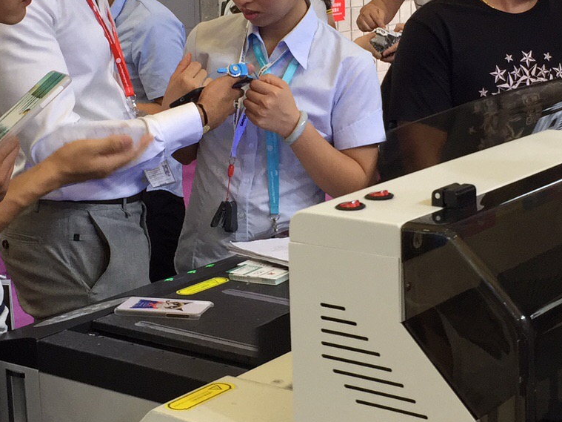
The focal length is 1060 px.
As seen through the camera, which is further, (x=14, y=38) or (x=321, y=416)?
(x=14, y=38)

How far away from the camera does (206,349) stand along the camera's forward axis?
142 centimetres

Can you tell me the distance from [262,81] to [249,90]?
0.11ft

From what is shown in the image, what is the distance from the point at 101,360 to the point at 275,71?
956 mm

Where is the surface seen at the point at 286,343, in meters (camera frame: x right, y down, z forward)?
(0.01, 0.18, 1.44)

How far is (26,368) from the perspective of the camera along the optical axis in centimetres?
154

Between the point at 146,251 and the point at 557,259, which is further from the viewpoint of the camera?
the point at 146,251

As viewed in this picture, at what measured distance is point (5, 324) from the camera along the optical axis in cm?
167

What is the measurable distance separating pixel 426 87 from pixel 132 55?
0.98 m

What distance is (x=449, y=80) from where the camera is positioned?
222 centimetres

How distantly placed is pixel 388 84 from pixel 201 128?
0.58 metres

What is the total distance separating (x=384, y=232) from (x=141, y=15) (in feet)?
6.66

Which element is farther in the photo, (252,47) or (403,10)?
(403,10)

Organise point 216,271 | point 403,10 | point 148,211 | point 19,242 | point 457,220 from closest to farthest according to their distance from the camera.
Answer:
point 457,220 → point 216,271 → point 19,242 → point 148,211 → point 403,10

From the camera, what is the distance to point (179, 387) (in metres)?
1.35

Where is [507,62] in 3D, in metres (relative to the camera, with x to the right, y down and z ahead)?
(0.48, -0.31, 2.22)

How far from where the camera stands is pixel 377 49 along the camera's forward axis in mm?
3854

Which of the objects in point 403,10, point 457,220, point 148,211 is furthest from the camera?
point 403,10

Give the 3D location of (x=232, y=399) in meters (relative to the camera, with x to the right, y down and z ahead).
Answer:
(-0.05, 0.21, 1.19)

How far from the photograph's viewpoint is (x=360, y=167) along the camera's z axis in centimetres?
215

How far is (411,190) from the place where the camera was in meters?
1.11

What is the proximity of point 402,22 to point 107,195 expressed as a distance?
5.89 m

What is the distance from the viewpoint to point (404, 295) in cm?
97
